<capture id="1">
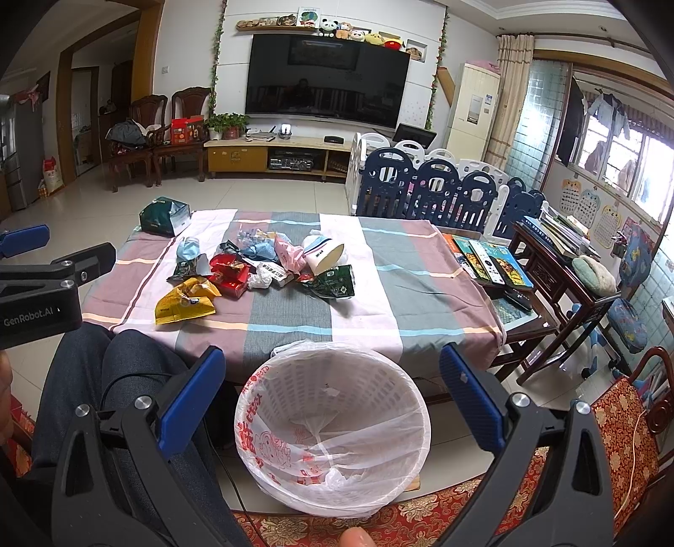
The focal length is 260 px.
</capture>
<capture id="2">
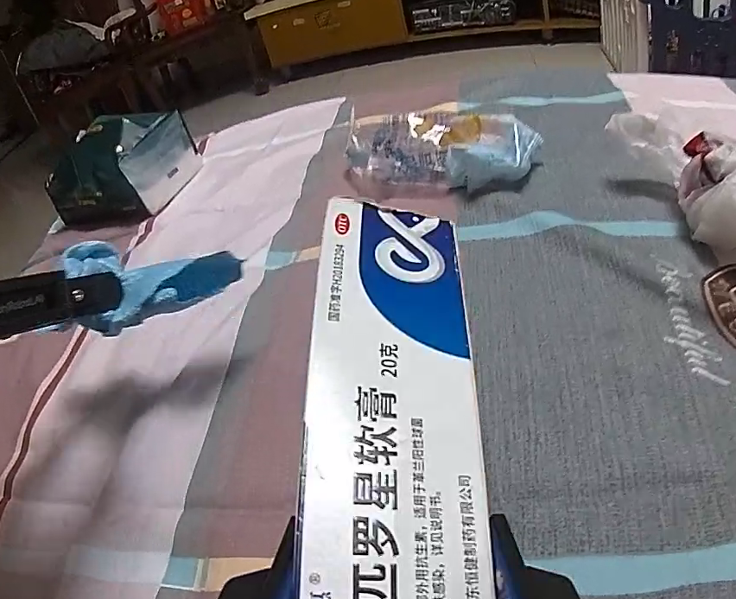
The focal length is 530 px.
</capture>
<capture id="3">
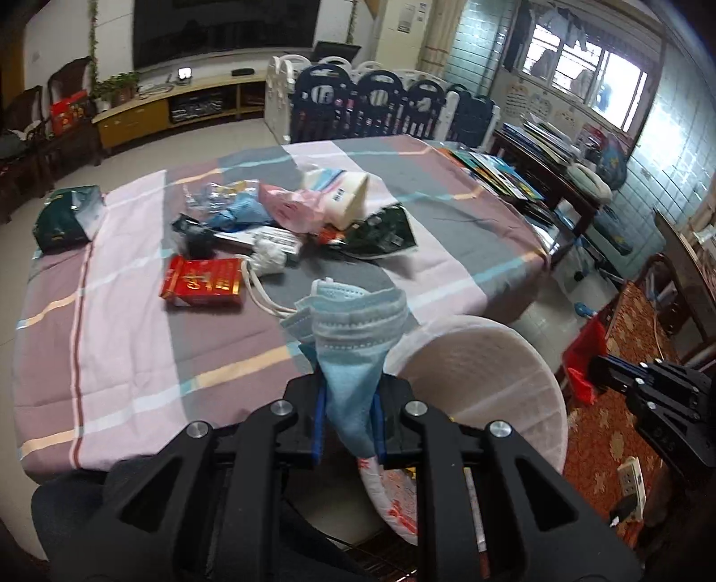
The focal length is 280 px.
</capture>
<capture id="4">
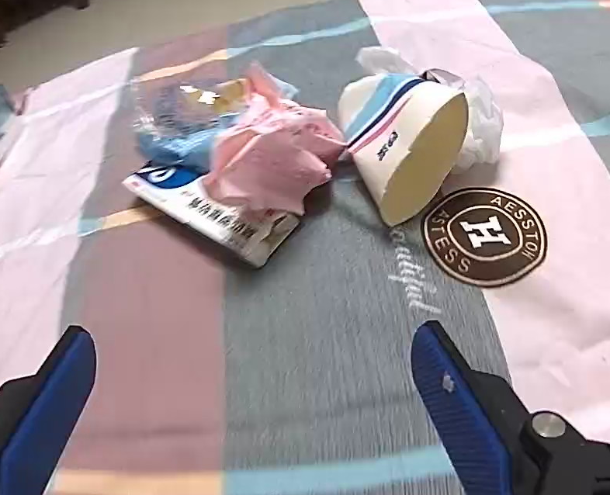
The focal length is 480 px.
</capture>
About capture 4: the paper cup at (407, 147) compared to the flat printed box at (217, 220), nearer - the paper cup
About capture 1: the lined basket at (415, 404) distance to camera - 0.4m
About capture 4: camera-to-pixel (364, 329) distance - 0.3m
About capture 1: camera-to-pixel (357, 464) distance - 0.4m
